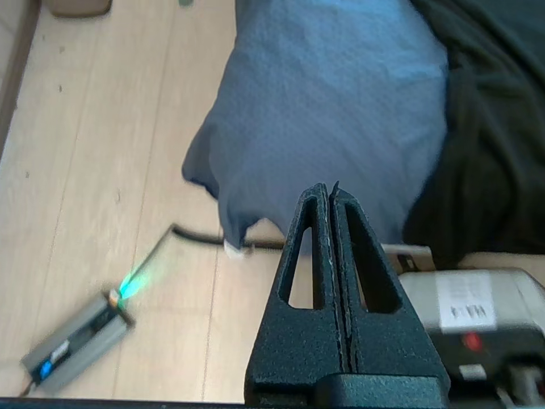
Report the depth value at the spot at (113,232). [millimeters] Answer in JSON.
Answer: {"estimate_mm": 912}
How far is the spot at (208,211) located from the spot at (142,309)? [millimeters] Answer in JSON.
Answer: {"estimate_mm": 271}
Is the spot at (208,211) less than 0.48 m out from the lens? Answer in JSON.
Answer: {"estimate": false}
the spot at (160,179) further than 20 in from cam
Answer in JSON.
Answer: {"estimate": true}
